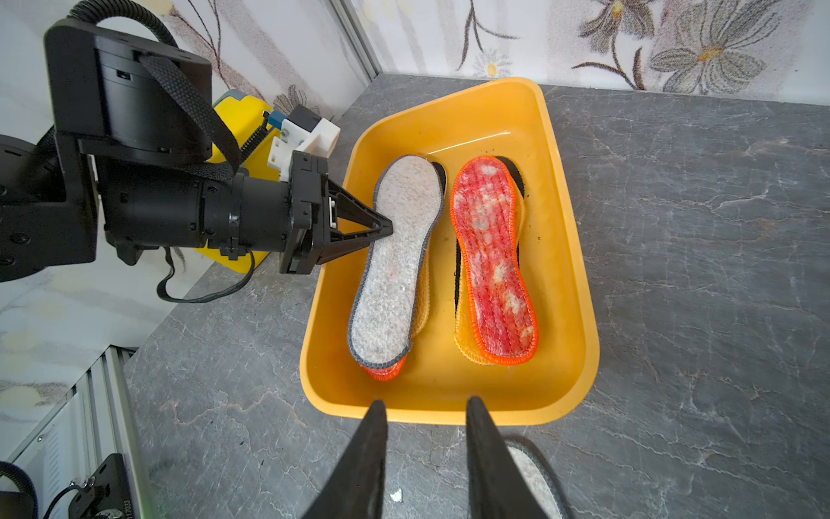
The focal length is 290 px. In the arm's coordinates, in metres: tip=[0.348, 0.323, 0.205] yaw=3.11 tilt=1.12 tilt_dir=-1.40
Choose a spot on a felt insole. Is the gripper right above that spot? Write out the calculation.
Felt insole: pixel (410, 184)
Going straight down, the gripper lands at: (509, 453)
Gap right in the image ≈ -0.067 m
Gap up in the image ≈ 0.249 m
Image right, in the arm's axes = (cos(yaw), sin(yaw)) = (cos(3.11), sin(3.11)) = (-1.000, 0.032)
Image up, in the arm's axes = (-sin(yaw), cos(yaw)) = (-0.032, -1.000)
Move = gap right · image right + gap up · image up = -0.067 · (-1.000, 0.032) + 0.249 · (-0.032, -1.000) = (0.059, -0.251) m
Goal = tip + move = (0.348, 0.323) + (0.059, -0.251) = (0.407, 0.072) m
Distance to move = √(0.059² + (-0.251)²) = 0.258 m
Lined up (within 0.02 m)? 0.258 ≥ 0.02, so no
